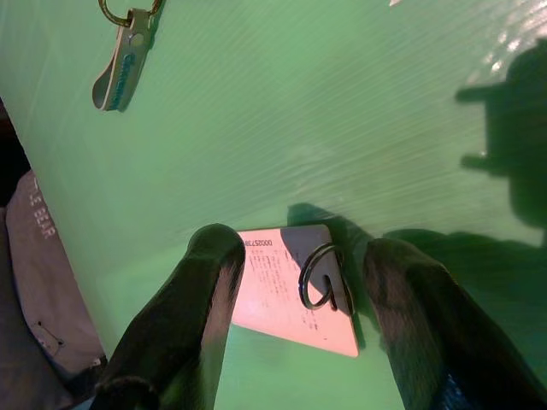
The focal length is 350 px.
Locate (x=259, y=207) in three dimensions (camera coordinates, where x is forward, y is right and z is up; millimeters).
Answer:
(149, -7, -2)

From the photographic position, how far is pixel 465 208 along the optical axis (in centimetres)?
9.3

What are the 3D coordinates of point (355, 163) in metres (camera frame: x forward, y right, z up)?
(0.111, 0.025, 0.013)

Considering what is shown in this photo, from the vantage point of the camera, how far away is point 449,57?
8.6 cm

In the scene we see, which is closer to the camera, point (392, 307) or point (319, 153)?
point (392, 307)

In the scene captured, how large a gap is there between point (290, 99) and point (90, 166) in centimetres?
20.9

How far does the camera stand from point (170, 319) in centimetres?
6.5

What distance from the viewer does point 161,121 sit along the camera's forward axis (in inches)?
7.16

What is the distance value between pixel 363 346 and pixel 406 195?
6.1 cm

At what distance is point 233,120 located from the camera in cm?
14.4

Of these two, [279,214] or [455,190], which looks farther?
[279,214]

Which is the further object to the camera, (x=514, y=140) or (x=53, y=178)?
(x=53, y=178)

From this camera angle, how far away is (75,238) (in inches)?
14.11

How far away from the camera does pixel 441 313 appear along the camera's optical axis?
0.066 metres

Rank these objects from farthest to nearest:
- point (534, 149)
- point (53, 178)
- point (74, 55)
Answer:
1. point (53, 178)
2. point (74, 55)
3. point (534, 149)

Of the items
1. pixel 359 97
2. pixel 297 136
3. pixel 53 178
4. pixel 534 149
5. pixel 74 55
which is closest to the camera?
pixel 534 149

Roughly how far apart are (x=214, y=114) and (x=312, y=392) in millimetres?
130

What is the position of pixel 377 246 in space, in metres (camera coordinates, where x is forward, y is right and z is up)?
(0.096, 0.028, -0.012)

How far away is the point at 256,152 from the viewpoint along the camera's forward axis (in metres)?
0.140

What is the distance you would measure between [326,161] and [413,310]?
6.0 centimetres

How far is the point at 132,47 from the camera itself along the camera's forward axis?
16.7 centimetres

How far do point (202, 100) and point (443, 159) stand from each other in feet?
0.339

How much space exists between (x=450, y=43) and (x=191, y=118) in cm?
11.4
